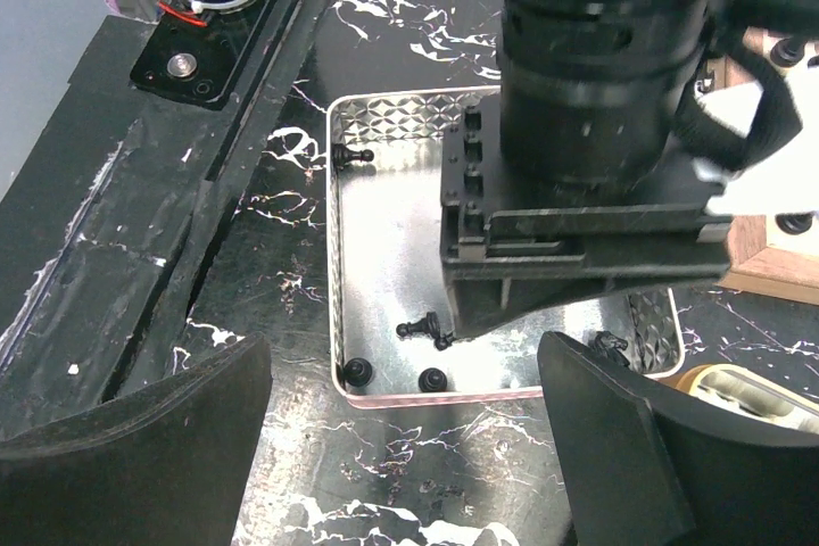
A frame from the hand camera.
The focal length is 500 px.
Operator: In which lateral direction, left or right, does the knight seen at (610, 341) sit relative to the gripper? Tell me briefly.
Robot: From what I can see, right.
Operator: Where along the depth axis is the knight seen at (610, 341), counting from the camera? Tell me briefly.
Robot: Estimated at 0.271 m.
